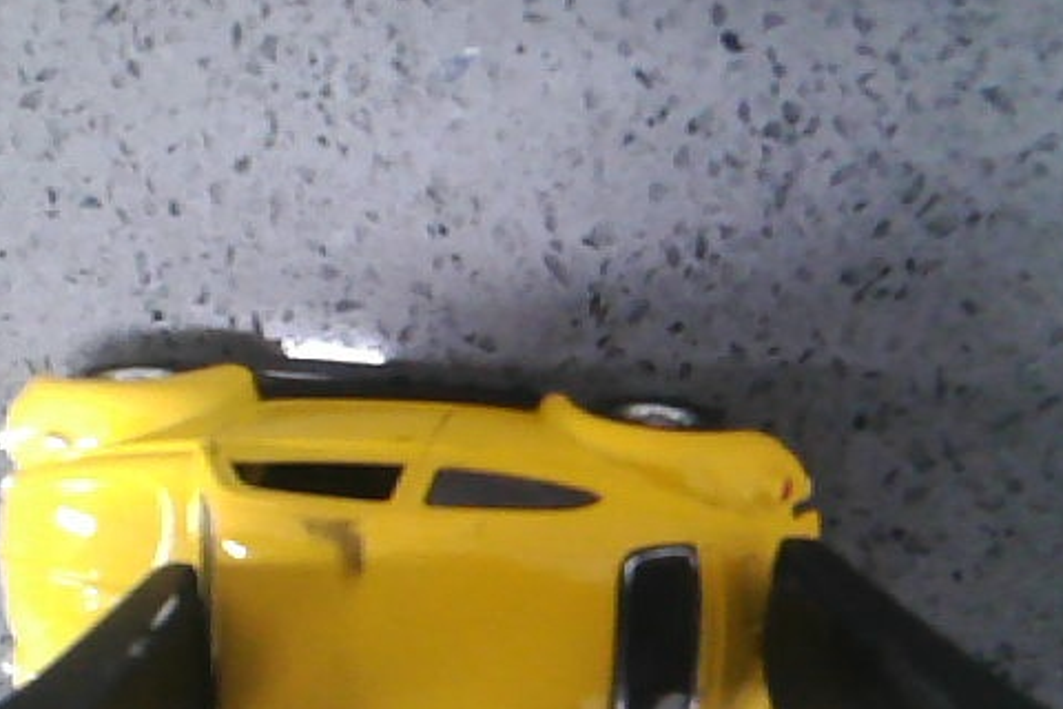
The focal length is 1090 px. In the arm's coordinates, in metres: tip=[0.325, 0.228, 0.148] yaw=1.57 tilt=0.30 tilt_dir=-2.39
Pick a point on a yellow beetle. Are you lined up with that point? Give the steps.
Yellow beetle: at (483, 608)
Going straight down, the gripper lands at: (508, 637)
Error right in the picture ≈ -0.001 m
Error up in the picture ≈ 0.007 m
Picture right, in the arm's axes = (cos(yaw), sin(yaw)) = (cos(1.57), sin(1.57)) = (0.001, 1.000)
Picture up, in the arm's axes = (-sin(yaw), cos(yaw)) = (-1.000, 0.001)
Move = error right × picture right + error up × picture up = -0.001 × (0.001, 1.000) + 0.007 × (-1.000, 0.001) = (-0.007, -0.001) m
New position = tip + move = (0.325, 0.228) + (-0.007, -0.001) = (0.318, 0.227) m
Distance to move = √((-0.007)² + (-0.001)²) = 0.007 m
Lined up (within 0.02 m)? 0.007 < 0.02, so yes
